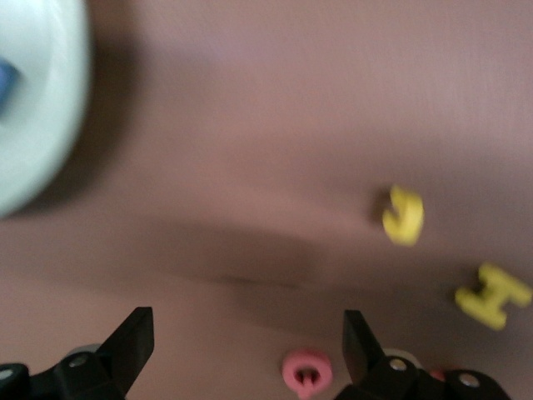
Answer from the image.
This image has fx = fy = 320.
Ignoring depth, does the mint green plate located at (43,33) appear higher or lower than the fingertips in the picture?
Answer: higher
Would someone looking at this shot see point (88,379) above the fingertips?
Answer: no
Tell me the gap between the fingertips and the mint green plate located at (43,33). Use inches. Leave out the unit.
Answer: 6.7
